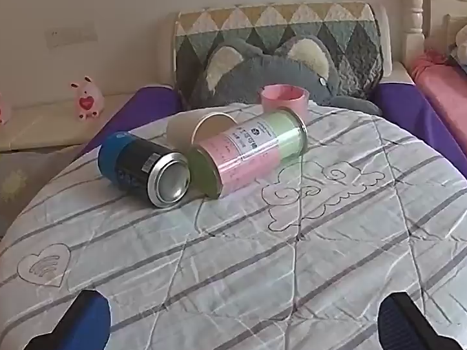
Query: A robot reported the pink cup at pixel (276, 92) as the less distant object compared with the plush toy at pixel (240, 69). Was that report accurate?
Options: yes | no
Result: yes
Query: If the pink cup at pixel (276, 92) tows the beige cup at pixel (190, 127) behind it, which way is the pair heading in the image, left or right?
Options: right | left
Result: right
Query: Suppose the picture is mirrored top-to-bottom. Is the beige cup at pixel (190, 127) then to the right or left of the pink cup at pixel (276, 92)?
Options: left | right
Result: left
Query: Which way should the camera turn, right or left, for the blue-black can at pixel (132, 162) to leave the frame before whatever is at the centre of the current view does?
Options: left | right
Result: right
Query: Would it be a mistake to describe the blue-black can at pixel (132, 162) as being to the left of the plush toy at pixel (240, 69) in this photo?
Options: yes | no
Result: no
